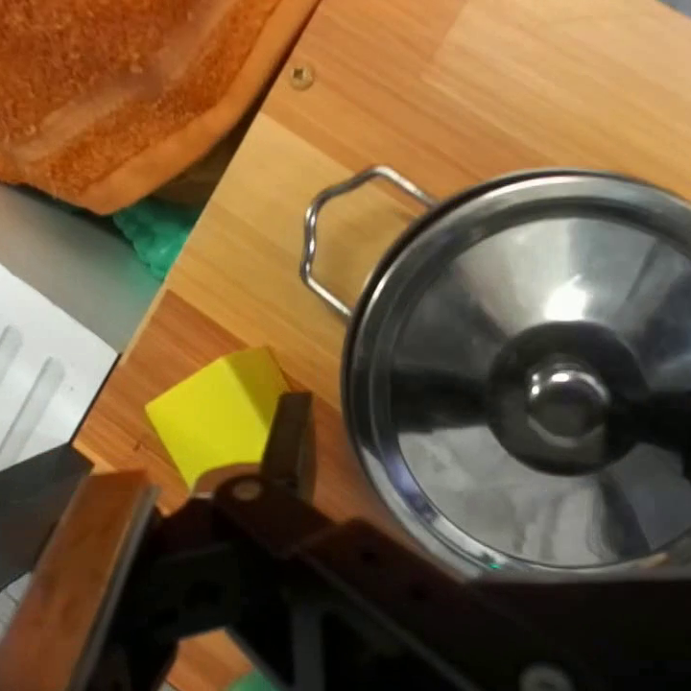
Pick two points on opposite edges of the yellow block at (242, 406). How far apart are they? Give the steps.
Actual span ≈ 3.8 cm
Edge pixels: (167, 451), (286, 382)
Apparent span = √((286 - 167)² + (451 - 382)²) = 138 px
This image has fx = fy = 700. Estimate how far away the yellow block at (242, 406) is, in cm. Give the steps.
Depth = focal length × actual span / apparent span = 700 × 3.8 / 138 = 19.3 cm
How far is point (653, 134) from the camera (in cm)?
19.1
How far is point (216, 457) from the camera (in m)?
0.188
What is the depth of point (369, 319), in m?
0.176
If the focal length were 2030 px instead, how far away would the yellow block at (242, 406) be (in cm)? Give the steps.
Depth = focal length × actual span / apparent span = 2030 × 3.8 / 138 = 55.9 cm
